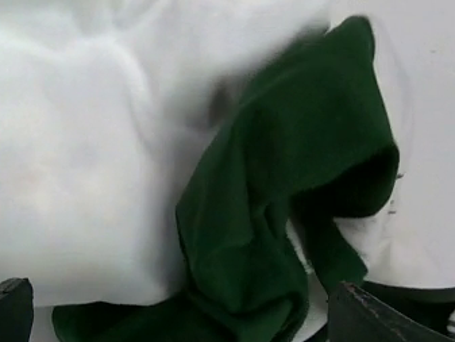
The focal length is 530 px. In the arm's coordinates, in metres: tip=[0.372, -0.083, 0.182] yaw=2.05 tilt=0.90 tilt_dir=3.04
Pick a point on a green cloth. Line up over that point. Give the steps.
Green cloth: pixel (307, 153)
Where the gripper would land: (80, 248)
Offset right in the picture ≈ 0.073 m
Offset up in the picture ≈ 0.037 m
Picture right, in the arm's axes = (cos(yaw), sin(yaw)) = (cos(2.05), sin(2.05)) = (-0.461, 0.887)
Picture up, in the arm's axes = (-sin(yaw), cos(yaw)) = (-0.887, -0.461)
Move = offset right · picture right + offset up · picture up = 0.073 · (-0.461, 0.887) + 0.037 · (-0.887, -0.461) = (-0.066, 0.048) m
New position = tip + move = (0.372, -0.083) + (-0.066, 0.048) = (0.306, -0.035) m
Length of the move = √((-0.066)² + 0.048²) = 0.082 m
Lined up before moving (within 0.02 m)? 0.082 ≥ 0.02, so no
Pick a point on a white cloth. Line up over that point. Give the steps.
White cloth: pixel (0, 72)
Where the gripper would land: (80, 248)
Offset right in the picture ≈ -0.022 m
Offset up in the picture ≈ 0.067 m
Picture right, in the arm's axes = (cos(yaw), sin(yaw)) = (cos(2.05), sin(2.05)) = (-0.461, 0.887)
Picture up, in the arm's axes = (-sin(yaw), cos(yaw)) = (-0.887, -0.461)
Move = offset right · picture right + offset up · picture up = -0.022 · (-0.461, 0.887) + 0.067 · (-0.887, -0.461) = (-0.049, -0.050) m
New position = tip + move = (0.372, -0.083) + (-0.049, -0.050) = (0.323, -0.133) m
Length of the move = √((-0.049)² + (-0.050)²) = 0.070 m
Lined up before moving (within 0.02 m)? 0.070 ≥ 0.02, so no
